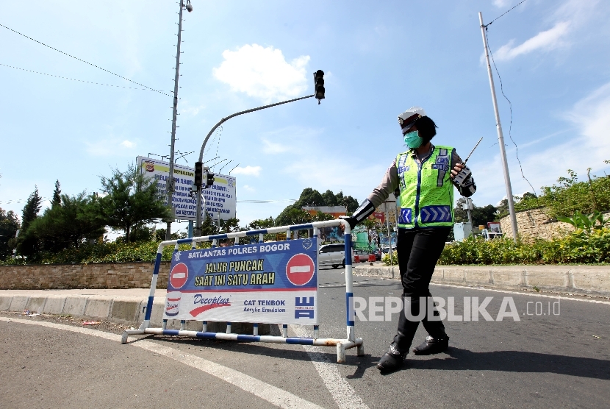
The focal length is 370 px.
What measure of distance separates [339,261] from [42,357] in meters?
20.1

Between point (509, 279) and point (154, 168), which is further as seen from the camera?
point (154, 168)

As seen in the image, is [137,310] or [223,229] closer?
[137,310]

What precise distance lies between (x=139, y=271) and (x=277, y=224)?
56.4 metres

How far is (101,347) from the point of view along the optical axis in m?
3.85

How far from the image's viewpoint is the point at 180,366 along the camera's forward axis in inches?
121

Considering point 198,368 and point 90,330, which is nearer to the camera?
point 198,368

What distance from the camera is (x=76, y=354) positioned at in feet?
11.8

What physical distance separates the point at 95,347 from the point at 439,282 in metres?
8.01

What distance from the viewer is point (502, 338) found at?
336 cm

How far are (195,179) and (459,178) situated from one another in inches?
486

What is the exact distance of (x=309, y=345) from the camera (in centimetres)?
326

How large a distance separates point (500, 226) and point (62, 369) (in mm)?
25142

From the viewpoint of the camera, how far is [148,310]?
4496 millimetres

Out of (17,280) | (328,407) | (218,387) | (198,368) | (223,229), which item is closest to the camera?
(328,407)

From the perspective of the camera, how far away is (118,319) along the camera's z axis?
5383 mm

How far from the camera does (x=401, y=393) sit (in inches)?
86.8

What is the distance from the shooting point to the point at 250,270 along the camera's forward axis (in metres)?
3.72

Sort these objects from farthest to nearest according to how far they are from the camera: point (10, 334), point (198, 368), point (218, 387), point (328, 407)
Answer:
point (10, 334) > point (198, 368) > point (218, 387) > point (328, 407)

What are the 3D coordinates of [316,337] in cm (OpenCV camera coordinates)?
(10, 115, 317)

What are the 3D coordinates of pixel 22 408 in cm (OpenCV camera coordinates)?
(-178, 128, 231)

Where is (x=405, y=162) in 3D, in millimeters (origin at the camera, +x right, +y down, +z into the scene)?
(832, -351, 3047)

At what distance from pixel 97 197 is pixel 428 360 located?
18953 mm
